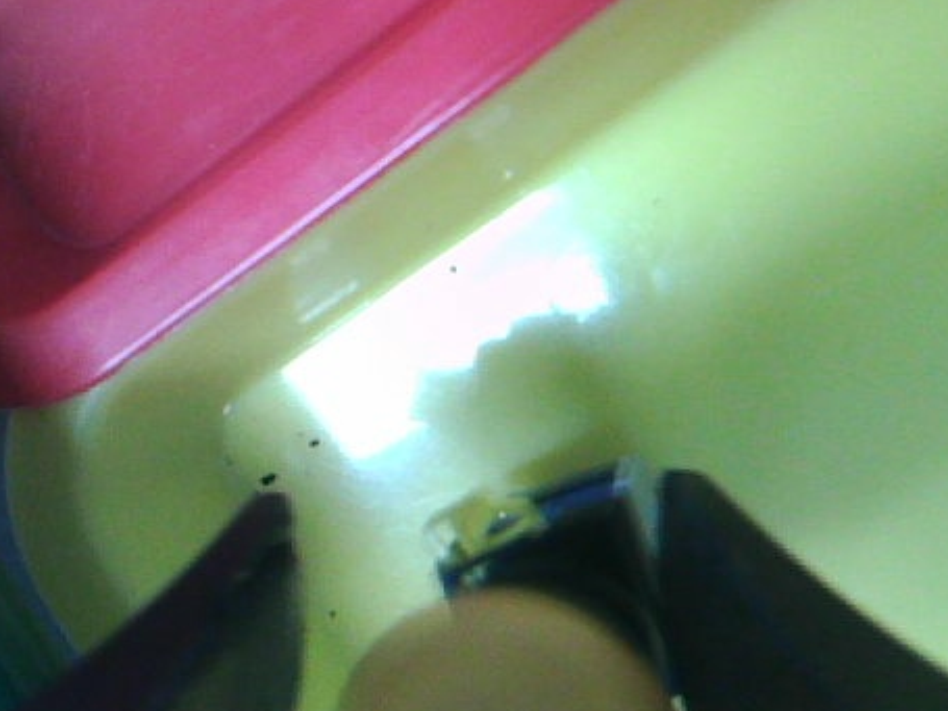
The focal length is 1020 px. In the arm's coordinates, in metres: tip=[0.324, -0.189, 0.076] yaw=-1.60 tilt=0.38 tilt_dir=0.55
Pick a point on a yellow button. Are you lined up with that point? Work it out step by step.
Yellow button: at (517, 705)
Going straight down, the gripper lands at: (492, 566)
Error right in the picture ≈ 0.006 m
Error up in the picture ≈ -0.008 m
Picture right, in the arm's axes = (cos(yaw), sin(yaw)) = (cos(-1.60), sin(-1.60)) = (-0.029, -1.000)
Picture up, in the arm's axes = (-sin(yaw), cos(yaw)) = (1.000, -0.029)
Move = error right · picture right + error up · picture up = 0.006 · (-0.029, -1.000) + (-0.008) · (1.000, -0.029) = (-0.008, -0.006) m
Target = tip + move = (0.324, -0.189) + (-0.008, -0.006) = (0.316, -0.195) m
Distance to move = √((-0.008)² + (-0.006)²) = 0.010 m
Lined up (within 0.02 m)? 0.010 < 0.02, so yes
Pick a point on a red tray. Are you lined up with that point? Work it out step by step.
Red tray: at (265, 17)
Going straight down, the gripper lands at: (492, 566)
Error right in the picture ≈ -0.051 m
Error up in the picture ≈ 0.077 m
Picture right, in the arm's axes = (cos(yaw), sin(yaw)) = (cos(-1.60), sin(-1.60)) = (-0.029, -1.000)
Picture up, in the arm's axes = (-sin(yaw), cos(yaw)) = (1.000, -0.029)
Move = error right · picture right + error up · picture up = -0.051 · (-0.029, -1.000) + 0.077 · (1.000, -0.029) = (0.078, 0.049) m
Target = tip + move = (0.324, -0.189) + (0.078, 0.049) = (0.402, -0.140) m
Distance to move = √(0.078² + 0.049²) = 0.092 m
Lined up (within 0.02 m)? 0.092 ≥ 0.02, so no
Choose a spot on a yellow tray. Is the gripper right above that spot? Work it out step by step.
Yellow tray: at (846, 184)
Going straight down, the gripper lands at: (492, 566)
Error right in the picture ≈ 0.046 m
Error up in the picture ≈ 0.044 m
Picture right, in the arm's axes = (cos(yaw), sin(yaw)) = (cos(-1.60), sin(-1.60)) = (-0.029, -1.000)
Picture up, in the arm's axes = (-sin(yaw), cos(yaw)) = (1.000, -0.029)
Move = error right · picture right + error up · picture up = 0.046 · (-0.029, -1.000) + 0.044 · (1.000, -0.029) = (0.043, -0.047) m
Target = tip + move = (0.324, -0.189) + (0.043, -0.047) = (0.367, -0.236) m
Distance to move = √(0.043² + (-0.047)²) = 0.064 m
Lined up (within 0.02 m)? 0.064 ≥ 0.02, so no
